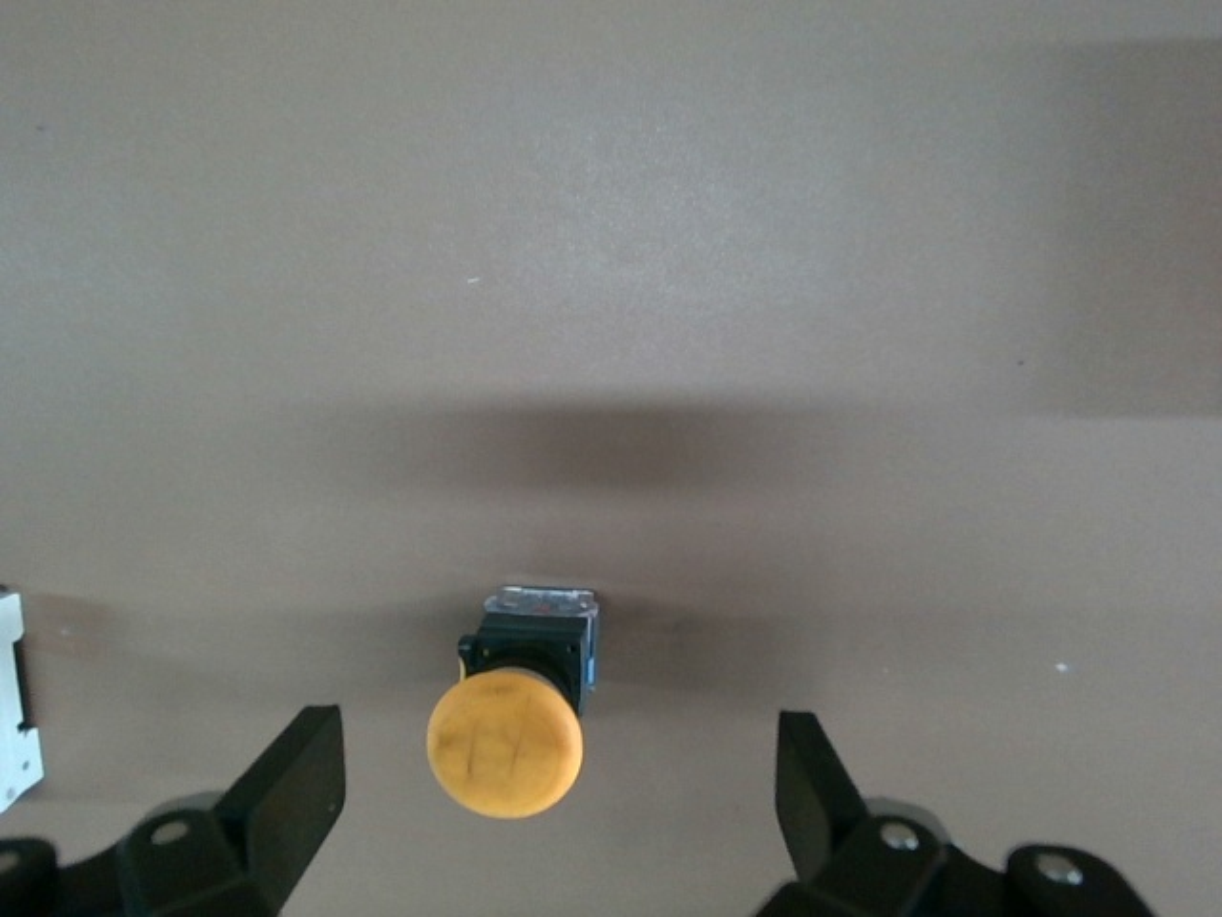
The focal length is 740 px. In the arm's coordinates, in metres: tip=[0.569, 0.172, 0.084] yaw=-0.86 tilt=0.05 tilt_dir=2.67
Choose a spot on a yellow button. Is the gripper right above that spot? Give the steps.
Yellow button: at (506, 742)
Spot straight below the gripper: (585, 643)
Error right in the image ≈ -0.016 m
Error up in the image ≈ -0.009 m
Image right, in the arm's axes = (cos(yaw), sin(yaw)) = (cos(-0.86), sin(-0.86)) = (0.652, -0.758)
Image up, in the arm's axes = (-sin(yaw), cos(yaw)) = (0.758, 0.652)
Move = error right · image right + error up · image up = -0.016 · (0.652, -0.758) + (-0.009) · (0.758, 0.652) = (-0.017, 0.006) m
Goal = tip + move = (0.569, 0.172) + (-0.017, 0.006) = (0.552, 0.178) m
Length of the move = √((-0.017)² + 0.006²) = 0.018 m
Lined up (within 0.02 m)? 0.018 < 0.02, so yes
